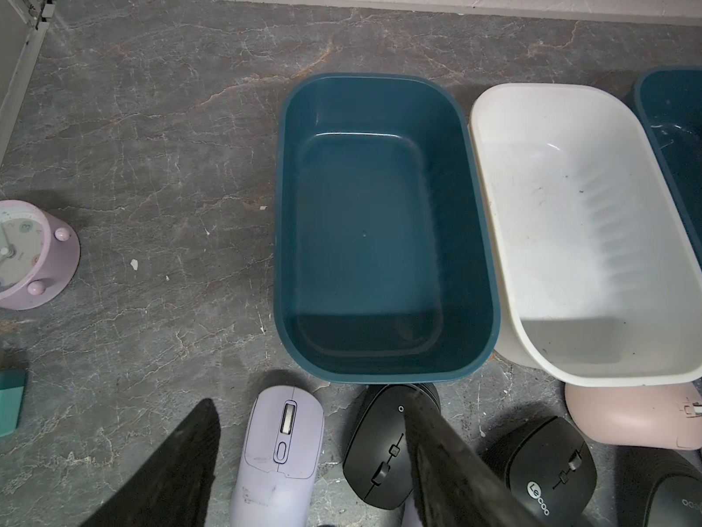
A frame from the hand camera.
Prompt: For the round alarm clock to be kept by the crop, which half of the frame should be trimmed off, right or left?
Response: right

Prompt: Would pushing the round alarm clock toward the lilac mouse at <283, 443> send it rightward in this image?
Response: yes

Prompt: Turn the image a quarter turn anticlockwise: which of the black mouse at <376, 463> or the round alarm clock is then nearer the left-hand edge?
Response: the round alarm clock

